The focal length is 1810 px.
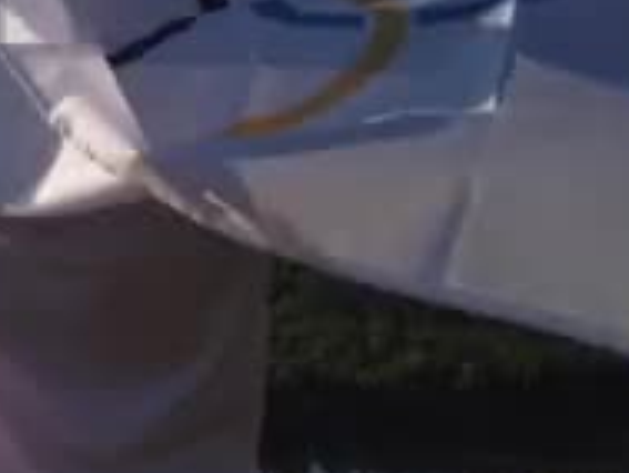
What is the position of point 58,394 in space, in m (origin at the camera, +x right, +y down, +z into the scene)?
(-0.21, 0.13, 1.47)

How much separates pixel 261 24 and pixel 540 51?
9.8 inches

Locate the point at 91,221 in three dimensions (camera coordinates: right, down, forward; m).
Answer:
(-0.17, -0.01, 1.40)

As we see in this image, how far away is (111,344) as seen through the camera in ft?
4.79

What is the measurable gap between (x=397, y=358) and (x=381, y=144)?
58.9 ft

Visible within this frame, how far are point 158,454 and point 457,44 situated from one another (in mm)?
419

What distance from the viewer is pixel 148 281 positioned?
1435 mm

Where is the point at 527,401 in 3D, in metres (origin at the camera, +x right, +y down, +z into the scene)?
(2.12, 1.65, 18.70)

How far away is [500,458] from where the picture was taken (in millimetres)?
16979

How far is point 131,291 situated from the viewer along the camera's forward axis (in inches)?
56.6

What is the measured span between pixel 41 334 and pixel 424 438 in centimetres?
1648

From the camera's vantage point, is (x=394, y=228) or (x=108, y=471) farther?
(x=108, y=471)

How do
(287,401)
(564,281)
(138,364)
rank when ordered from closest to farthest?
1. (564,281)
2. (138,364)
3. (287,401)

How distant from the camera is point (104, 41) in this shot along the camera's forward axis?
1459 mm

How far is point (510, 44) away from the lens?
1.37 meters

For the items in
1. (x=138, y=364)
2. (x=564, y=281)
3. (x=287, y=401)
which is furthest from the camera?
(x=287, y=401)

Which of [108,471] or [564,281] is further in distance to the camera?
[108,471]

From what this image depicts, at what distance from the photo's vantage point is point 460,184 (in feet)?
4.06

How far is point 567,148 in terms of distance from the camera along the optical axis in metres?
1.26

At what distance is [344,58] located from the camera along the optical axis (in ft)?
4.67

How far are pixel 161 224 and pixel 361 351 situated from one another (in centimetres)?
1812

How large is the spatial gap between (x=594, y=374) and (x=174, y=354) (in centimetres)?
1839
